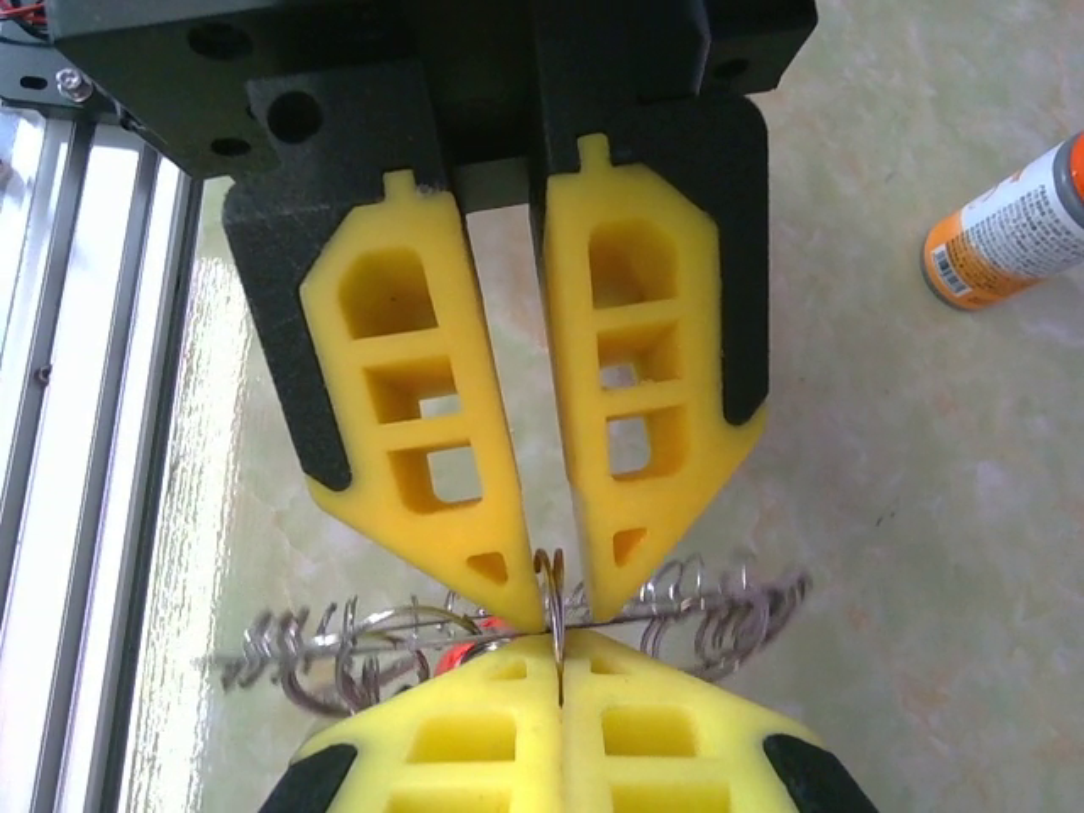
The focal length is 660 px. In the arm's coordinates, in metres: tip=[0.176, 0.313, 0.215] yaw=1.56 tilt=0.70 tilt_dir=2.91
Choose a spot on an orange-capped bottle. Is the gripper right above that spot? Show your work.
Orange-capped bottle: at (1013, 237)
Where the gripper would land: (473, 605)
Offset right in the image ≈ 0.243 m
Offset up in the image ≈ 0.158 m
Image right, in the arm's axes = (cos(yaw), sin(yaw)) = (cos(1.56), sin(1.56)) = (0.011, 1.000)
Image up, in the arm's axes = (-sin(yaw), cos(yaw)) = (-1.000, 0.011)
Move = offset right × image right + offset up × image up = 0.243 × (0.011, 1.000) + 0.158 × (-1.000, 0.011) = (-0.155, 0.245) m
Target = tip + move = (0.176, 0.313) + (-0.155, 0.245) = (0.021, 0.558) m
Length of the move = √((-0.155)² + 0.245²) = 0.290 m
Lined up (within 0.02 m)? 0.290 ≥ 0.02, so no
